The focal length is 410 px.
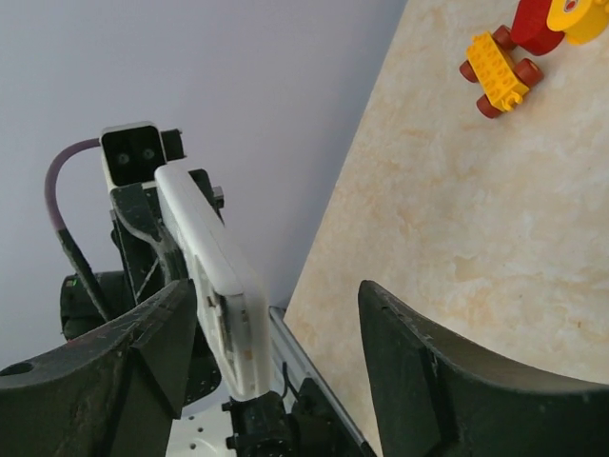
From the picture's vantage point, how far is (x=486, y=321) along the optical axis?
16.07 inches

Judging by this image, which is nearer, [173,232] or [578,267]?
[173,232]

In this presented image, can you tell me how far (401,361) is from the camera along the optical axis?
0.319 feet

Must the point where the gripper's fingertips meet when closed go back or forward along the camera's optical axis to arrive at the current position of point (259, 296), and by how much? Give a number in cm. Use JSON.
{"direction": "back", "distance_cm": 2.1}

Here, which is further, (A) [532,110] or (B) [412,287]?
(B) [412,287]

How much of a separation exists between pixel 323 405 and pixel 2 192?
22.02 inches

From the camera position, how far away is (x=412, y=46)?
0.631 metres

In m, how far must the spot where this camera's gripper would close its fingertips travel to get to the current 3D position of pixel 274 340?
0.648

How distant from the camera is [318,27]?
0.691 metres

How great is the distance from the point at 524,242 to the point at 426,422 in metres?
0.365

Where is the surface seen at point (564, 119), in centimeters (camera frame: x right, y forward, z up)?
(24.3, 39.2, 10.2)

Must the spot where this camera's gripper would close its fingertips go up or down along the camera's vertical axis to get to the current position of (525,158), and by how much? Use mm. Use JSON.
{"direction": "up", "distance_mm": 91}

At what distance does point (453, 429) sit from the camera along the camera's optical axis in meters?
0.068

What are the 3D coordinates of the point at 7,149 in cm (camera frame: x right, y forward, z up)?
(-42.8, 56.8, 11.4)

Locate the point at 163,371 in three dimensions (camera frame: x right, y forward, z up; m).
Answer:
(-0.037, 0.106, -0.038)

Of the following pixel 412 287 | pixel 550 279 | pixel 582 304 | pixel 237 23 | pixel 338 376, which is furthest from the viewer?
pixel 237 23

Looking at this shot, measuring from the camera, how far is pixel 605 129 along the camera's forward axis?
1.176ft

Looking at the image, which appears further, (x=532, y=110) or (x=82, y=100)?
(x=82, y=100)

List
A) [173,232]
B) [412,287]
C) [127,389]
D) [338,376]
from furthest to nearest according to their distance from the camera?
[338,376], [412,287], [173,232], [127,389]

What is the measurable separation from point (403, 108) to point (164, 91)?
365 millimetres

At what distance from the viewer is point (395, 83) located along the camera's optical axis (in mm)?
645

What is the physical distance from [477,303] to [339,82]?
47.0 centimetres

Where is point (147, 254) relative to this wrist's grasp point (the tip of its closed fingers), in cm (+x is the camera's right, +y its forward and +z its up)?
(-8.8, 10.5, 0.5)

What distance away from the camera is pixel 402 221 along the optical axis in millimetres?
552

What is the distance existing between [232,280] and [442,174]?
1.415 feet

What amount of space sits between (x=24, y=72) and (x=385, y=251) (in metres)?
0.558

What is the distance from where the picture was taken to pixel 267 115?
702 mm
